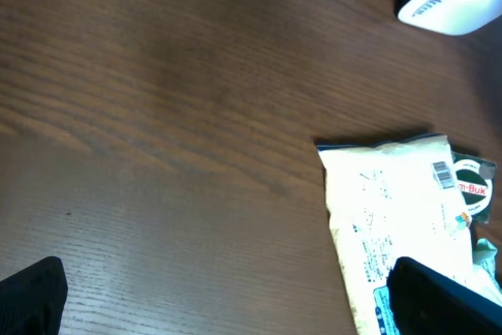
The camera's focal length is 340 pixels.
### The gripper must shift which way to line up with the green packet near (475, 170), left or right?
right

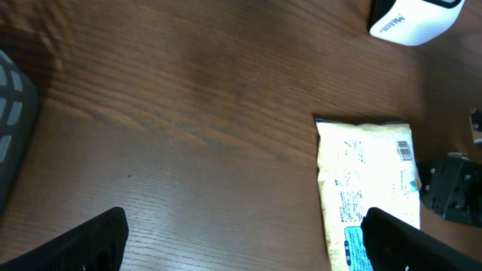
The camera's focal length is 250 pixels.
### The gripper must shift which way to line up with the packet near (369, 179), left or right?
right

